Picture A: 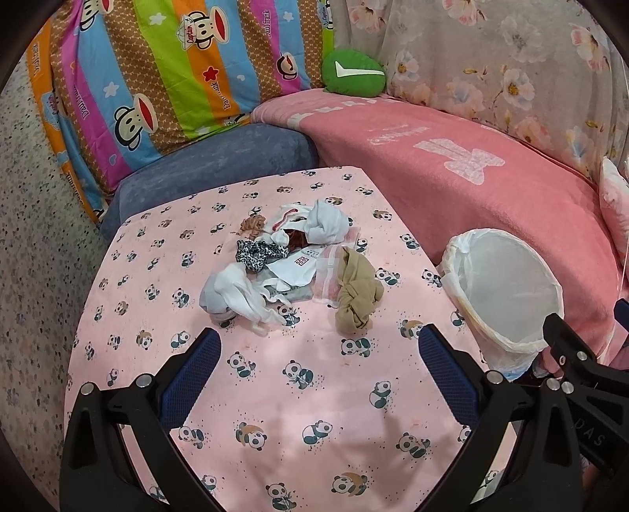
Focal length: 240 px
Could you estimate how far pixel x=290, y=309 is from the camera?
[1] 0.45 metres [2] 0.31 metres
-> [2]
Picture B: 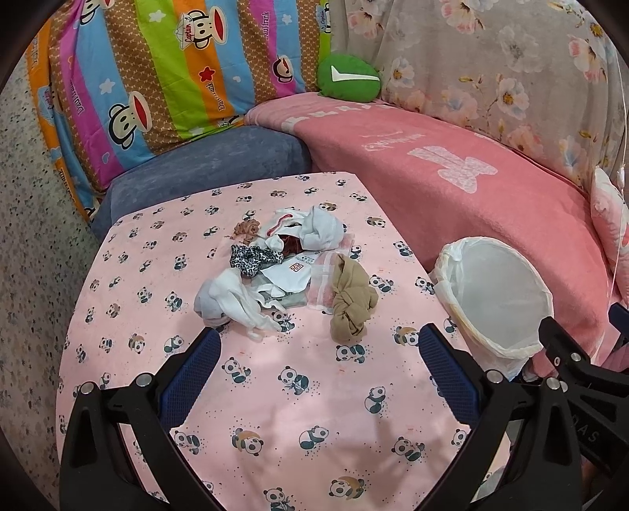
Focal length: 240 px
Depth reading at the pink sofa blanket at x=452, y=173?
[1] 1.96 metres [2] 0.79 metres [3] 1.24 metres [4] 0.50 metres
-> [4]
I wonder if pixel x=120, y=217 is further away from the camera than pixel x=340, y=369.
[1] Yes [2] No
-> [1]
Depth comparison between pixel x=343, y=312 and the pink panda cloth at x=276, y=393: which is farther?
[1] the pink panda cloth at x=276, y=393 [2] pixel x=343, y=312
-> [2]
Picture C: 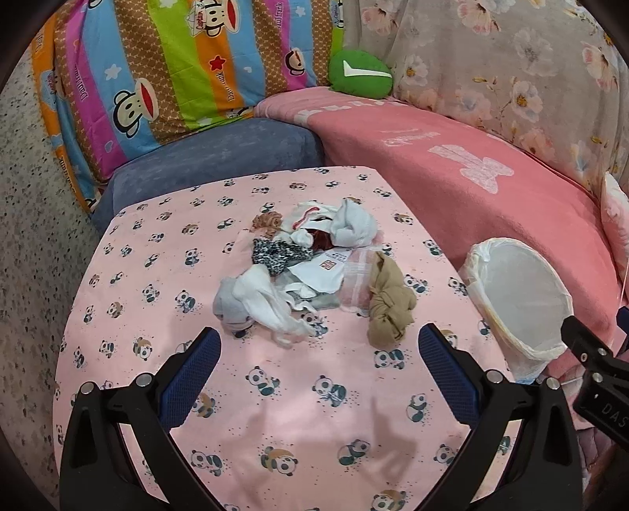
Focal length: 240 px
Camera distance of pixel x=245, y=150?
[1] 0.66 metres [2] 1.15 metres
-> [1]
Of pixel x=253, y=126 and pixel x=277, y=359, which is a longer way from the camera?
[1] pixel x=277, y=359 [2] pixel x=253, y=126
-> [2]
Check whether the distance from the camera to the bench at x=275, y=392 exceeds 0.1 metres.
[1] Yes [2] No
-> [1]
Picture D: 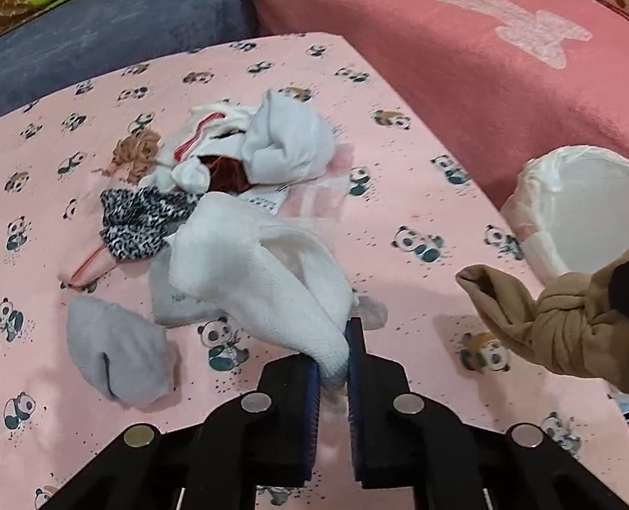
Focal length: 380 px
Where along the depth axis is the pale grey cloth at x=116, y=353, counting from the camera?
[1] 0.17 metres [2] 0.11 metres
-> [1]
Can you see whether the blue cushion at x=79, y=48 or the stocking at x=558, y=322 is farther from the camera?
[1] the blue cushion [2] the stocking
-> [1]
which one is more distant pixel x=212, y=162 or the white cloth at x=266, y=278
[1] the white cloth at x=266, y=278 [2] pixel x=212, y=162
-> [2]
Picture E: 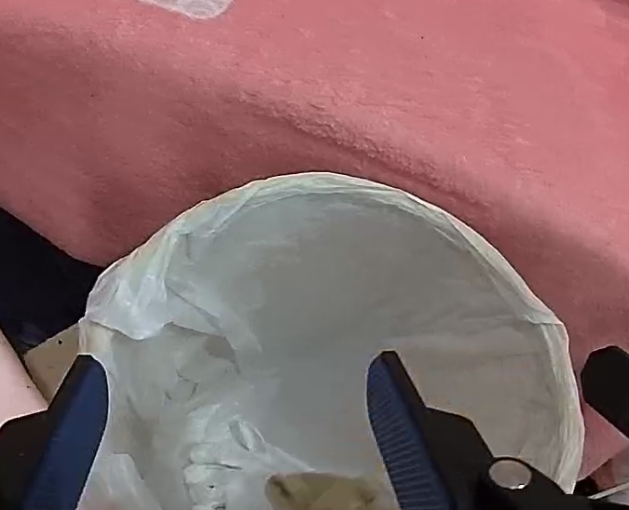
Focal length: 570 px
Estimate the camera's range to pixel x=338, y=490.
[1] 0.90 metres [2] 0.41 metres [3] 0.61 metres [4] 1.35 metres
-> [2]
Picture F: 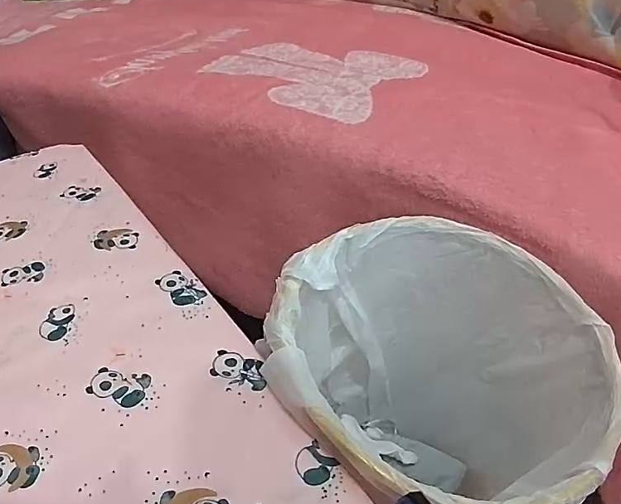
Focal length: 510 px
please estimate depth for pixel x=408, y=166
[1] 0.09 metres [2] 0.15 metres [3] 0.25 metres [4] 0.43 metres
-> [4]
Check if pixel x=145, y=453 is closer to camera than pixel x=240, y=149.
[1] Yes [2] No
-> [1]
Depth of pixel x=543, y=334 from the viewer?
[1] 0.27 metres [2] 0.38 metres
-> [2]
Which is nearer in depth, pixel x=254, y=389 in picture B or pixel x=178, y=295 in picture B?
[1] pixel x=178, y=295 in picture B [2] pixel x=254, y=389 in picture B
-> [2]
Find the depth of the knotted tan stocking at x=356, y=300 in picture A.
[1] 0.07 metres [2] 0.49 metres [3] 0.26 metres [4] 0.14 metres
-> [3]
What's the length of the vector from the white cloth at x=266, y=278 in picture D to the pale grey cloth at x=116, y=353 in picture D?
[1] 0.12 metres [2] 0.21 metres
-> [1]
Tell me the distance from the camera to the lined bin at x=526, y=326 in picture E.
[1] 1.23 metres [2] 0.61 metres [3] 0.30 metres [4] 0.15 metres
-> [3]
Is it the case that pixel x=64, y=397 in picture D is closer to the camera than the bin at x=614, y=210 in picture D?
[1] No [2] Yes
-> [2]
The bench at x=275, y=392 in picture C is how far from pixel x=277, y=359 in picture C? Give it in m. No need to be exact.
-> 0.04 metres.
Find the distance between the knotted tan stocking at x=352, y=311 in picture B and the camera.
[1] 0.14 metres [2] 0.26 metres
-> [2]
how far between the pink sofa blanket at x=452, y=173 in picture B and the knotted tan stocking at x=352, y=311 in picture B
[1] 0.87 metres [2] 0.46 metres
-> [2]
